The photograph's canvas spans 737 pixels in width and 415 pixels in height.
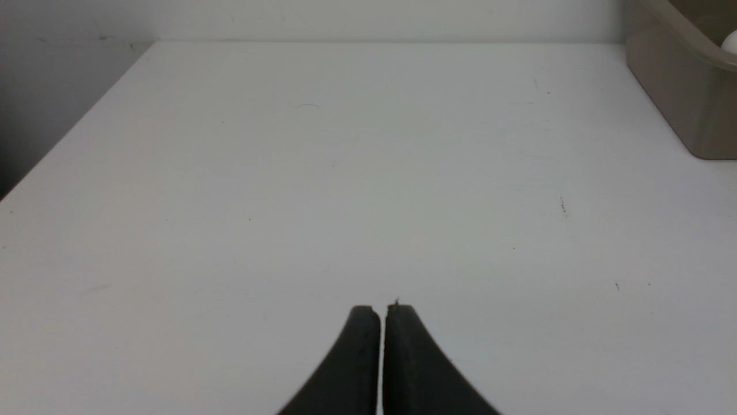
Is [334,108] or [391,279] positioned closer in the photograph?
[391,279]

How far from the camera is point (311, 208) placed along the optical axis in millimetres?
360

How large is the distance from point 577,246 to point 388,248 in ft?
0.385

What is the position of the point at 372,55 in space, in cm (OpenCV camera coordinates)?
(0.1, -16.6, 54.3)

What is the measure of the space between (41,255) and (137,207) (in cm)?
6.5

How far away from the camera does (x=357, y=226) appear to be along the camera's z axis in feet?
1.132

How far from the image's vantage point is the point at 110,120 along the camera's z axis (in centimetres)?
46.0

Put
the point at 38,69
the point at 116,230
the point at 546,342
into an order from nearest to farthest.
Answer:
the point at 546,342, the point at 116,230, the point at 38,69

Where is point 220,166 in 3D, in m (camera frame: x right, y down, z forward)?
(-0.116, -0.036, 0.401)

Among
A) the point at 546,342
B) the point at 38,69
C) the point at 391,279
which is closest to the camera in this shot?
the point at 546,342

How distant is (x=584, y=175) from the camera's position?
1.239 ft

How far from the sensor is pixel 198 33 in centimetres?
58.5

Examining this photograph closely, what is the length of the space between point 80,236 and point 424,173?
0.786 ft

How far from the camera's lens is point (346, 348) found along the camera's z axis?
0.093m

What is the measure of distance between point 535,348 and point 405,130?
0.724 ft

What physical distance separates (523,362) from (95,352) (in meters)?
0.223

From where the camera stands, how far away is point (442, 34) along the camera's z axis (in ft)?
1.833

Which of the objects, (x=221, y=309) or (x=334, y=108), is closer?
(x=221, y=309)

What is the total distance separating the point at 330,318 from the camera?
0.289 m

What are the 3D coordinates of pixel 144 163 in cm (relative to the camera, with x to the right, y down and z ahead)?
(-17.6, -3.9, 40.7)

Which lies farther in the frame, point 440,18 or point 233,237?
point 440,18

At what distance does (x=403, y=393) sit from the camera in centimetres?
7.9

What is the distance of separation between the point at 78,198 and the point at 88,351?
0.143 m
